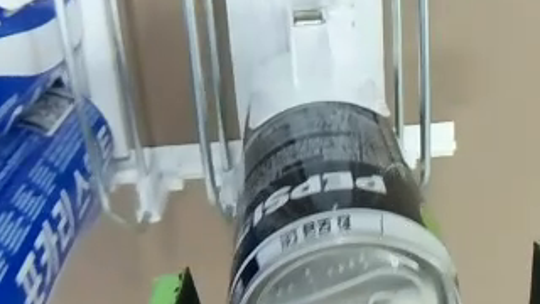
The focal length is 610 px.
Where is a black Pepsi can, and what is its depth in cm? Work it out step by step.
Position in the image: (323, 201)
Edge pixels: (233, 257), (449, 257)
Apparent size = 449 − 233 = 216 px
Real size ≈ 5.0 cm
Depth = focal length × real size / apparent size = 610 × 5.0 / 216 = 14.1 cm
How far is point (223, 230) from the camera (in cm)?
28.8
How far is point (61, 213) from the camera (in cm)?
18.2
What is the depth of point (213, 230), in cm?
28.7
